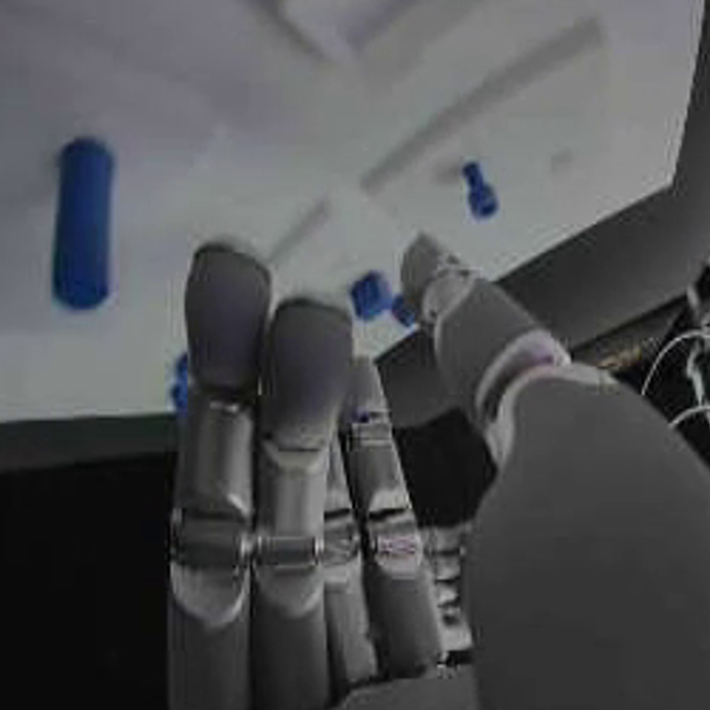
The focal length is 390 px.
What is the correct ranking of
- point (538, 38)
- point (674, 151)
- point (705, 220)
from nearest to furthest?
1. point (538, 38)
2. point (674, 151)
3. point (705, 220)

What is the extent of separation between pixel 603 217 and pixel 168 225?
0.277m

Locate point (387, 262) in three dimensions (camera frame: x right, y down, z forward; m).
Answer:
(0.019, -0.044, 0.228)

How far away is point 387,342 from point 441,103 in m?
0.223

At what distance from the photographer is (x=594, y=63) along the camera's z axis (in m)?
0.127

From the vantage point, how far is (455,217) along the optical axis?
0.206 metres

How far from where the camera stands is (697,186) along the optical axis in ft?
0.707

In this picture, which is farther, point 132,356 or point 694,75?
point 132,356

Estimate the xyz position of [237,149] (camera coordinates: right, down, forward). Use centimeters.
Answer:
(-4.5, -6.1, 13.6)

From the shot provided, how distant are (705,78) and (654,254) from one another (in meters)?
0.239

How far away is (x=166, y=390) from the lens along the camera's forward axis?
0.892ft

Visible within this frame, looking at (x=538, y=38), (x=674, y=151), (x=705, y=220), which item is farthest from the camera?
(x=705, y=220)

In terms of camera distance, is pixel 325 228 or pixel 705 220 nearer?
pixel 325 228

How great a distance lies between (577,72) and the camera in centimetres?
13.0

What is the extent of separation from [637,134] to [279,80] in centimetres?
18.6

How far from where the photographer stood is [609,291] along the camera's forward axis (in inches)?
15.48

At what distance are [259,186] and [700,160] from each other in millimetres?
285

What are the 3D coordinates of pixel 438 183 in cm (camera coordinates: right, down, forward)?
(3.8, -6.8, 17.9)

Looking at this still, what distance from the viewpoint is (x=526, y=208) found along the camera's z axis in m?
0.214

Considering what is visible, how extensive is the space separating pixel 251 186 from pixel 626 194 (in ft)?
0.784

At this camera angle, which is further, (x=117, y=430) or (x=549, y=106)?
(x=117, y=430)

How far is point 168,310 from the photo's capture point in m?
0.199

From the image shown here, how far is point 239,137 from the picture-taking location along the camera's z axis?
13.2 cm
